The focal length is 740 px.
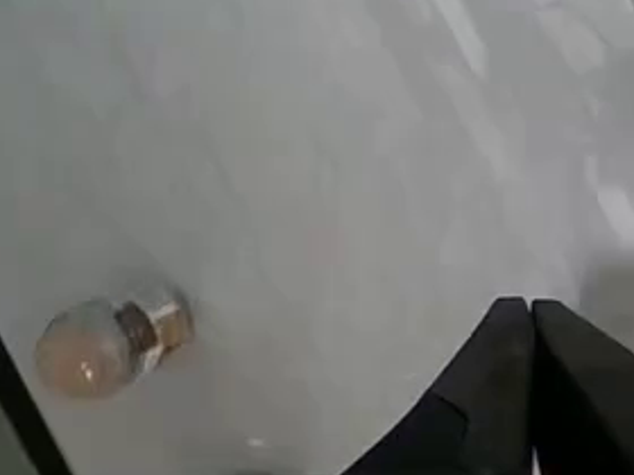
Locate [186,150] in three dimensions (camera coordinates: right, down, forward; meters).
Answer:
(-0.057, -0.040, 0.352)

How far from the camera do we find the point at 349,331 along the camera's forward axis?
1.098 ft

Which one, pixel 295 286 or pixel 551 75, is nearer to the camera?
pixel 551 75

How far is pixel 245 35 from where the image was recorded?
1.076ft

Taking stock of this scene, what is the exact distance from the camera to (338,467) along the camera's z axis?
352 millimetres

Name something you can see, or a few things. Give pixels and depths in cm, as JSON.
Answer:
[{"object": "grey-brown-lidded jar", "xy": [103, 338], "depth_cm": 32.6}]

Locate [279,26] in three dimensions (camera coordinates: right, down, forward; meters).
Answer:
(-0.015, -0.091, 0.321)

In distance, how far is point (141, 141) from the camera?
36.1 cm

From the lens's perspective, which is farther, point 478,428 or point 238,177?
point 238,177

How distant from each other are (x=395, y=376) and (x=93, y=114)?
187 millimetres

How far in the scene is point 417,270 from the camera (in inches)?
12.41

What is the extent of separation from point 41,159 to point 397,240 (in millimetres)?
185

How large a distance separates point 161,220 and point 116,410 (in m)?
0.105

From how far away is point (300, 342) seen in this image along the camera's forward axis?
34.7cm

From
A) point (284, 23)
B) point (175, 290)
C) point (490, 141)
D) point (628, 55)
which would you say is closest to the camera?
point (628, 55)

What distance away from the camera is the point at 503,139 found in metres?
0.288

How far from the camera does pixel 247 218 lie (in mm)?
345

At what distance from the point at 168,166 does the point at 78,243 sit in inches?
2.62
